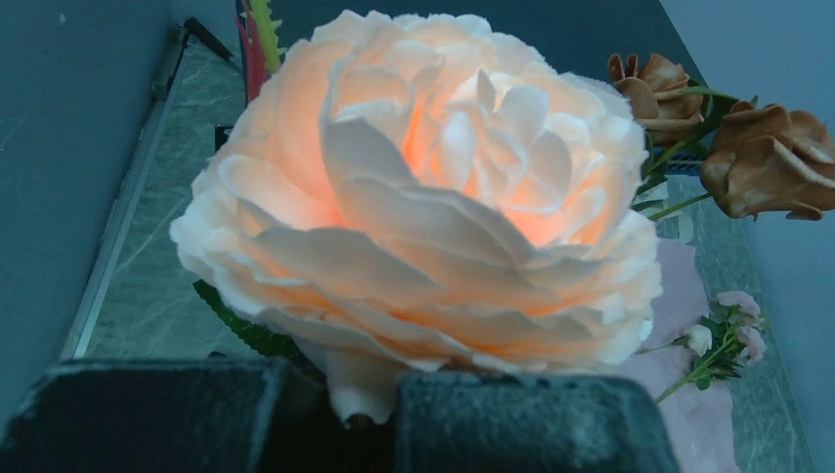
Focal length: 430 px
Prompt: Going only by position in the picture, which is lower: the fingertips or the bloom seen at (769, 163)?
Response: the fingertips

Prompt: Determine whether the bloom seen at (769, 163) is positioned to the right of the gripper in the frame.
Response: yes

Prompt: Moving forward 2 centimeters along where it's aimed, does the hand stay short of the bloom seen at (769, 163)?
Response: yes

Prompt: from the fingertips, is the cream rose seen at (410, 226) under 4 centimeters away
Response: no

